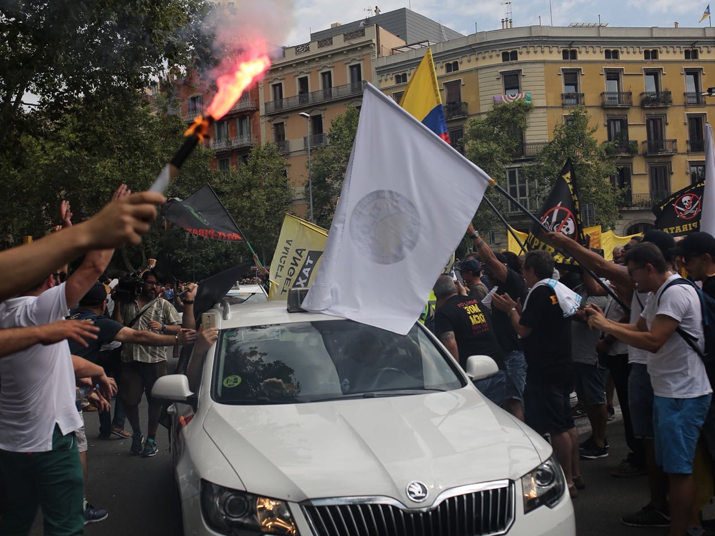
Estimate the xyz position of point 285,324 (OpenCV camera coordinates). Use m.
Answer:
(-0.47, 0.37, 4.93)

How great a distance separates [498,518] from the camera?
333cm

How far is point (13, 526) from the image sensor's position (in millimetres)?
3559

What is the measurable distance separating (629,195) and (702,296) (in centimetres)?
4587

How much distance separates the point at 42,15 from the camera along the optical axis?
1127 centimetres

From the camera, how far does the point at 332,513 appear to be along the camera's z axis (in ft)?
10.6

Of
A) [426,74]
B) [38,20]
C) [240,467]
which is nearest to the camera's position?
[240,467]

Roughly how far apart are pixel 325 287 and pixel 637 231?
150ft

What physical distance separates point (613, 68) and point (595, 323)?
1880 inches

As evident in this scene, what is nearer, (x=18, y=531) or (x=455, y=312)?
(x=18, y=531)

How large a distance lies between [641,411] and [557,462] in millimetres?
1586

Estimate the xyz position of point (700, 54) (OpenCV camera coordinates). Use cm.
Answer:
(2188, -1365, 4832)

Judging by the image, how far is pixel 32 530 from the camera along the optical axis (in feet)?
17.9

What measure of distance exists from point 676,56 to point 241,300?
4233 cm

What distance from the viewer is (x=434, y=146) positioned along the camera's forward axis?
16.1 feet

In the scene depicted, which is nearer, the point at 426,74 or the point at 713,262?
the point at 713,262

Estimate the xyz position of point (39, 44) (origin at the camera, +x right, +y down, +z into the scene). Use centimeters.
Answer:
(-518, -364, 1214)

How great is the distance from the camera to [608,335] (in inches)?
252

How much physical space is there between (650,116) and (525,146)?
908 centimetres

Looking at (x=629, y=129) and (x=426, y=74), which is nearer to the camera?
(x=426, y=74)

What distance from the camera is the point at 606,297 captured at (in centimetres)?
763

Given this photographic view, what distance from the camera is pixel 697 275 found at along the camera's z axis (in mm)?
5033

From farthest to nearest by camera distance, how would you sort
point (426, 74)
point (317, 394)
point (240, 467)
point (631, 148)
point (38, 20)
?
1. point (631, 148)
2. point (38, 20)
3. point (426, 74)
4. point (317, 394)
5. point (240, 467)
